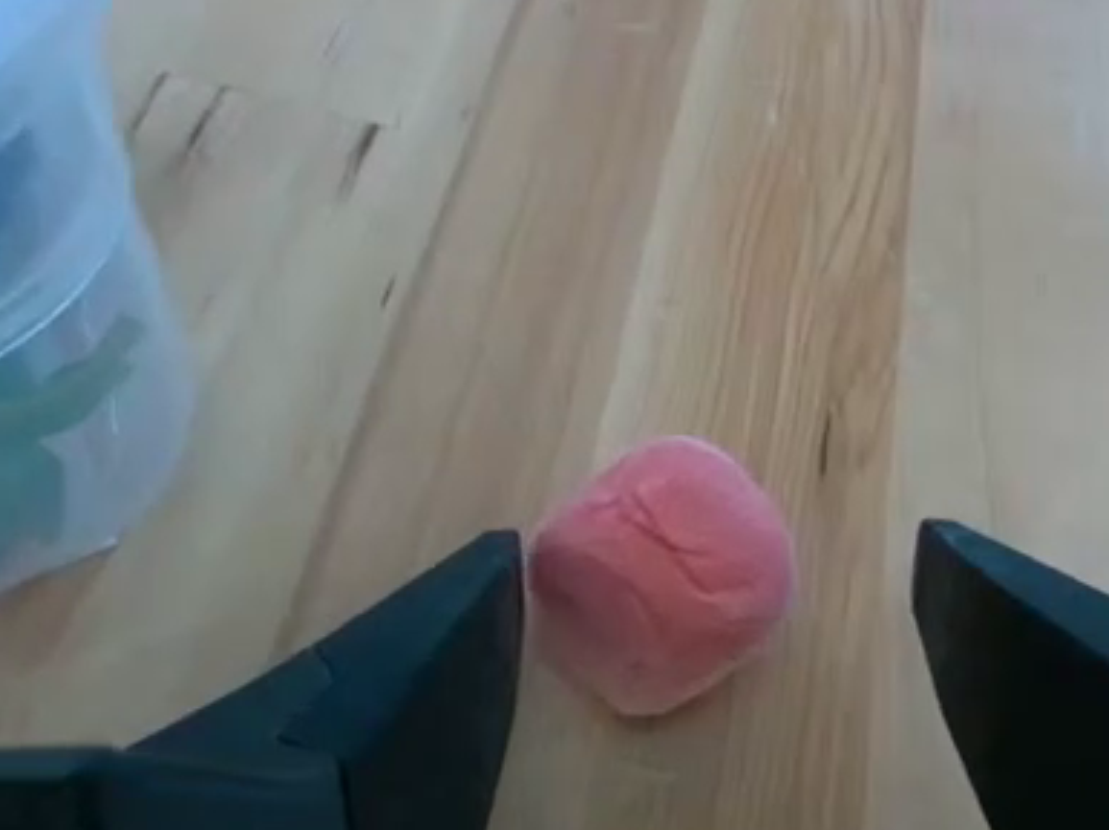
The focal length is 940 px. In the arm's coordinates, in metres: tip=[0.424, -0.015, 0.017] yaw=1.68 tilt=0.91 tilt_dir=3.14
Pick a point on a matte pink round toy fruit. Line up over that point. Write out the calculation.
Matte pink round toy fruit: pixel (663, 569)
Where the gripper would land: (713, 568)
Error right in the image ≈ -0.006 m
Error up in the image ≈ 0.000 m
Image right, in the arm's axes = (cos(yaw), sin(yaw)) = (cos(1.68), sin(1.68)) = (-0.109, 0.994)
Image up, in the arm's axes = (-sin(yaw), cos(yaw)) = (-0.994, -0.109)
Move = error right × image right + error up × image up = -0.006 × (-0.109, 0.994) + 0.000 × (-0.994, -0.109) = (0.001, -0.006) m
New position = tip + move = (0.424, -0.015) + (0.001, -0.006) = (0.425, -0.021) m
Distance to move = √(0.001² + (-0.006)²) = 0.006 m
Lined up before the move (within 0.02 m)? 0.006 < 0.02, so yes
